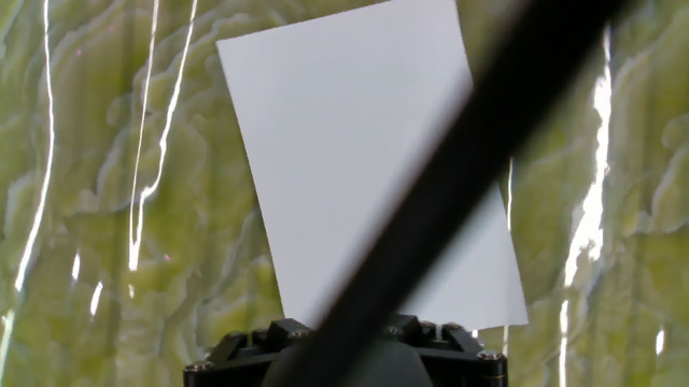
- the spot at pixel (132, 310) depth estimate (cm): 43.7
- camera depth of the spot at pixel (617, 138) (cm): 45.6
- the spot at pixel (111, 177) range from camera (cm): 43.4
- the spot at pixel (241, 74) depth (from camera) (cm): 43.4
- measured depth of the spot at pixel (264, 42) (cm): 43.4
